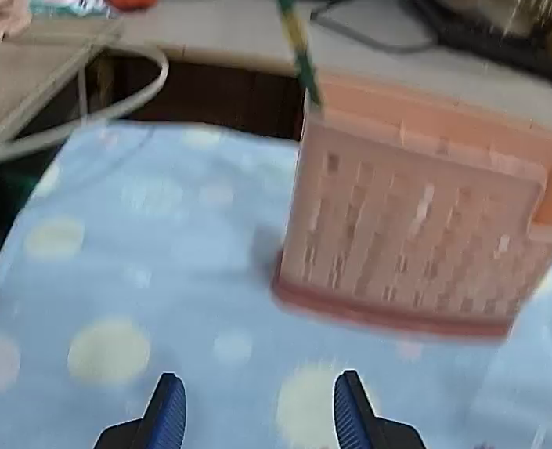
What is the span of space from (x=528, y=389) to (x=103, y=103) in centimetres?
71.1

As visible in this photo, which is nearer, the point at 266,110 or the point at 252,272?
the point at 252,272

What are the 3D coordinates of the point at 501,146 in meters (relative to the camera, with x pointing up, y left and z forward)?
(0.053, -0.149, 0.293)

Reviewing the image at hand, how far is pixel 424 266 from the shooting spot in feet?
0.95

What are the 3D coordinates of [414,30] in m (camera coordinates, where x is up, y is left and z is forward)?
(0.349, -0.249, 0.792)

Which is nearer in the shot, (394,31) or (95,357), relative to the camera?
(95,357)

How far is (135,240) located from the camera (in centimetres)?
35.7

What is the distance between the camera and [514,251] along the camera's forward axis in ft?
0.90

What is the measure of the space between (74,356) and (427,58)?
0.65 meters

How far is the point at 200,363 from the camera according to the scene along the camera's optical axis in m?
0.28

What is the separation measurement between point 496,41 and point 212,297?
2.257 ft

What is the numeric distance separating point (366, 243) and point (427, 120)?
0.09 metres

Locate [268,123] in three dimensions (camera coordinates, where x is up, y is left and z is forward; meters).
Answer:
(0.163, 0.011, 0.768)

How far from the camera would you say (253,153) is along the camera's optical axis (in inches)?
18.29

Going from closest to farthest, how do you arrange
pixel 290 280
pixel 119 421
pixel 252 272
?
pixel 119 421
pixel 290 280
pixel 252 272

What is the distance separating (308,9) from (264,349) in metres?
0.66

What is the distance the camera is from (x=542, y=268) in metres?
0.28

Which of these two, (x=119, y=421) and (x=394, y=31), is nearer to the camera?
(x=119, y=421)

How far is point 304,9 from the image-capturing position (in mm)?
769

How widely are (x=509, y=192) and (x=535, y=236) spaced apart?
4.3cm

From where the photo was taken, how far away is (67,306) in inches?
11.88

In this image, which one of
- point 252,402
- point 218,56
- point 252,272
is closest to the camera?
point 252,402

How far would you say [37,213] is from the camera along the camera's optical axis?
364 mm
